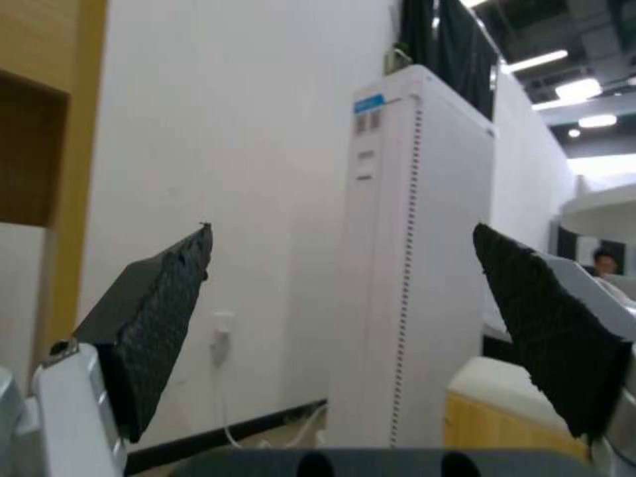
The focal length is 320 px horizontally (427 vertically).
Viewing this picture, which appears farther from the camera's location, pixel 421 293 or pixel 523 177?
pixel 523 177

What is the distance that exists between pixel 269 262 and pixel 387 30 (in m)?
1.21

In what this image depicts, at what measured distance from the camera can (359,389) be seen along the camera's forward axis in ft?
3.31

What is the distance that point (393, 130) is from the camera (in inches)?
38.51

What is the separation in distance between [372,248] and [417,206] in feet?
0.56

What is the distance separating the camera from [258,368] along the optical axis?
1.30 meters

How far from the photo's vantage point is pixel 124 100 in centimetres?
96.1

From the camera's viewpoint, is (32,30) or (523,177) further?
(523,177)

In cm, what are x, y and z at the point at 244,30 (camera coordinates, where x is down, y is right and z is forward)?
(-58.8, -28.2, 120.9)

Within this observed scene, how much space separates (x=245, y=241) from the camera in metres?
1.25

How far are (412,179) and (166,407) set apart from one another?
3.143 ft

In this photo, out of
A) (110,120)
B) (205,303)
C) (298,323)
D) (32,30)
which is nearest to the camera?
(32,30)

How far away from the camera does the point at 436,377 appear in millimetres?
1041

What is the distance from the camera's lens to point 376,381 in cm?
96.2

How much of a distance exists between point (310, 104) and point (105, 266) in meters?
0.93

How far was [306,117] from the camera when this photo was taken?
143.2 centimetres

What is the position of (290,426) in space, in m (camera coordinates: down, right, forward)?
(0.617, -0.124, 1.397)

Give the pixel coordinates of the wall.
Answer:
[340,239]
